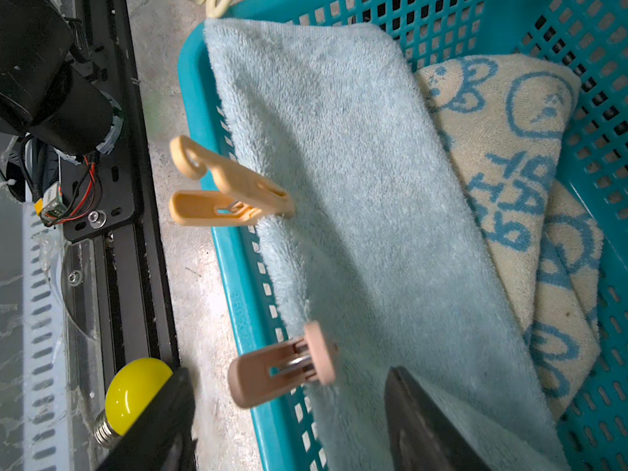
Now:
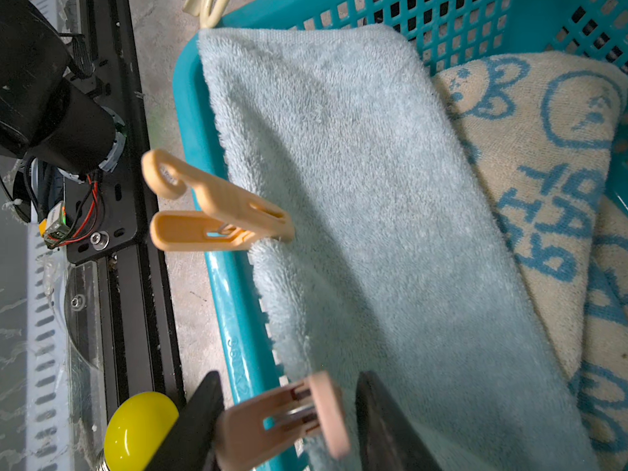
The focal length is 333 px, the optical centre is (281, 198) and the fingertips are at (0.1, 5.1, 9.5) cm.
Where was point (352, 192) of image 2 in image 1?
[343, 174]
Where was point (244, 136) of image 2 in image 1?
[249, 121]
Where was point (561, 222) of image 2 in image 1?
[519, 201]
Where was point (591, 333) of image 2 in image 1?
[542, 296]
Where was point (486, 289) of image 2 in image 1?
[458, 257]
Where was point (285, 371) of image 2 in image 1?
[287, 329]
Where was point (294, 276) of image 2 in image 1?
[295, 248]
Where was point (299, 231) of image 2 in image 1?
[299, 208]
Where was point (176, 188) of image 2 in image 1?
[198, 169]
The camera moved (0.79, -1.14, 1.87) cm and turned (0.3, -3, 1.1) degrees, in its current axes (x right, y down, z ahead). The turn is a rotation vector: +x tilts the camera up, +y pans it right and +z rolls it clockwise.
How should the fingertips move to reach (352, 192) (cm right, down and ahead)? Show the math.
Same point in image 1: (343, 174)
Lens distortion: small, but non-square pixels can throw off triangulation
Depth ≈ 16.7 cm
Right of the camera = (x − centre x) × depth / focal length = (352 − 281) × 16.7 / 333 = 3.6 cm
Down from the camera = (y − centre y) × depth / focal length = (192 − 198) × 16.7 / 333 = -0.3 cm
From the fingertips = (right, down, depth) − fingertips = (3.6, -0.3, 16.7) − (0.1, 5.1, 9.5) = (3.5, -5.4, 7.2) cm
If I closed now, would that point be between the fingertips? no
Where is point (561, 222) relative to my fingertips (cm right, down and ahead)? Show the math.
Same point in image 1: (519, 201)
Lens distortion: small
Without the rotation = (519, 201) rotated by (-0.3, 3, -1.1) degrees = (546, 198)
Shift in y = 198 − 222 = -24 px
Pixels from centre = 198 − 198 = 0 px
Depth = (focal length × move down − pixels from centre × move ahead) / shift = (333 × (-1.14) − 0 × 1.87) / (-24) = (-379.62 − 0) / (-24) = -379.62 / (-24) = 15.8 cm
Right of the camera = (x − centre x) × depth / focal length = (561 − 281) × 15.8 / 333 = 13.3 cm
Down from the camera = (y − centre y) × depth / focal length = (222 − 198) × 15.8 / 333 = 1.1 cm
From the fingertips = (right, down, depth) − fingertips = (13.3, 1.1, 15.8) − (0.1, 5.1, 9.5) = (13.2, -4.0, 6.3) cm
If I closed now, would that point be between the fingertips? no
